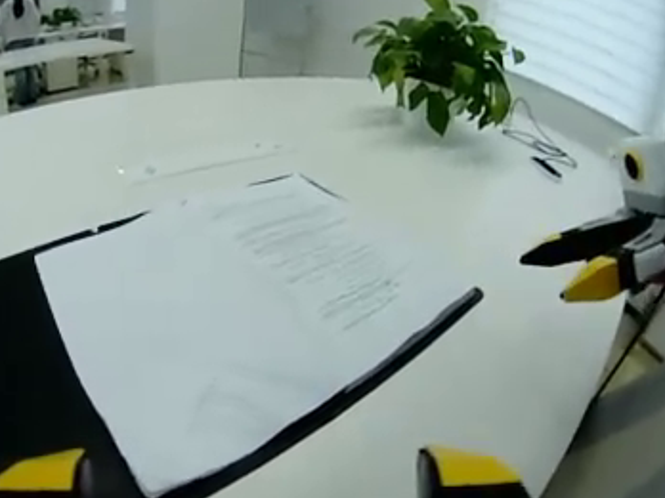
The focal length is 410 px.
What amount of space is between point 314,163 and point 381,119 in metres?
0.433

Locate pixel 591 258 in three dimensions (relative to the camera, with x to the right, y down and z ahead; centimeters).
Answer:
(25.0, 0.5, 32.7)

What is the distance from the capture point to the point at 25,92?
321.1cm

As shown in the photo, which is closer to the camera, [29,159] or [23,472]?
[23,472]

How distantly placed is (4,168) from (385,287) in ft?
2.004

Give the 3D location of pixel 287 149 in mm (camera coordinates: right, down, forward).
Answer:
(-74, -173, 684)

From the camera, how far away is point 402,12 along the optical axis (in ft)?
8.178

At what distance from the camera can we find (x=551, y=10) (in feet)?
6.056

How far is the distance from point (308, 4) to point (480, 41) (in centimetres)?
259.2

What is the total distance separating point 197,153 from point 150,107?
325 millimetres

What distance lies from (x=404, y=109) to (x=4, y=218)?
1.078 metres

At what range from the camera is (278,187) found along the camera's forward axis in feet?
1.714

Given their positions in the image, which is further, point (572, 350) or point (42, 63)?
point (42, 63)

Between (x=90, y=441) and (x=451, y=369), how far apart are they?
0.287 m

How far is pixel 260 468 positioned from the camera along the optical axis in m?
0.223

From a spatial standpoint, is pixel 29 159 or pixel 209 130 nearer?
pixel 29 159

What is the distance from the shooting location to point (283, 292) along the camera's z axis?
35.5 cm

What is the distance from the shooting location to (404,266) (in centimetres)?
42.2

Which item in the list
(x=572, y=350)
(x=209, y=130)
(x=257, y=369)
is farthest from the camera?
(x=209, y=130)

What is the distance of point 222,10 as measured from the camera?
8.468ft

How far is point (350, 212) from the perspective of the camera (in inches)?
19.74

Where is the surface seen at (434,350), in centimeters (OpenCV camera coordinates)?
(9.3, 8.8, 34.4)

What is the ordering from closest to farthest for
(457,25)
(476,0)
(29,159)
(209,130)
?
1. (29,159)
2. (209,130)
3. (457,25)
4. (476,0)
